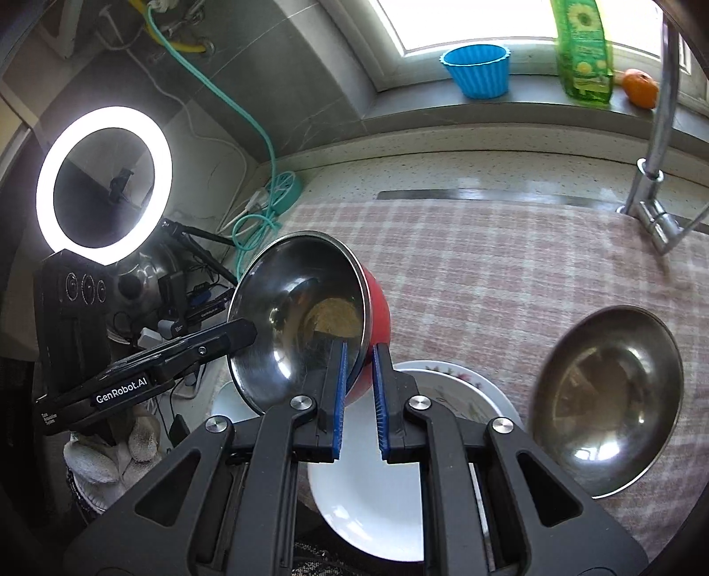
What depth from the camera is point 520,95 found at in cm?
28.5

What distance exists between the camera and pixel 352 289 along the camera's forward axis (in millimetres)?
169

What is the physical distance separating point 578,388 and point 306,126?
594 millimetres

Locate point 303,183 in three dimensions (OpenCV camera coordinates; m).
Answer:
(-0.117, -0.219, 0.585)

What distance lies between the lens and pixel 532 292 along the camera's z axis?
0.762 ft

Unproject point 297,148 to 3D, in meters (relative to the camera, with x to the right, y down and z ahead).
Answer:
(-0.133, -0.303, 0.568)

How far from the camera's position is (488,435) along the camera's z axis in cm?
6.3

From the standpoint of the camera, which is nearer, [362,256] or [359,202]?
[362,256]

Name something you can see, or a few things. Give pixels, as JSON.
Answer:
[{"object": "ring light", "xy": [104, 186]}]

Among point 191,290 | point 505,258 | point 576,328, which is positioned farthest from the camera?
point 191,290

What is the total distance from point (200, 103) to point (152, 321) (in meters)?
0.544

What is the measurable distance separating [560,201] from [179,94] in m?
0.770

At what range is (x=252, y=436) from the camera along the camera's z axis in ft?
0.218

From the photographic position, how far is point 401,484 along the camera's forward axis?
203 mm

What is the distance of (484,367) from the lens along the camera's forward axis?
228 mm

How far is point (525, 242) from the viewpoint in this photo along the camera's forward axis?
10.19 inches

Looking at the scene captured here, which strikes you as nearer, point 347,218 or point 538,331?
point 538,331

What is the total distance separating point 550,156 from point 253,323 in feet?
1.499
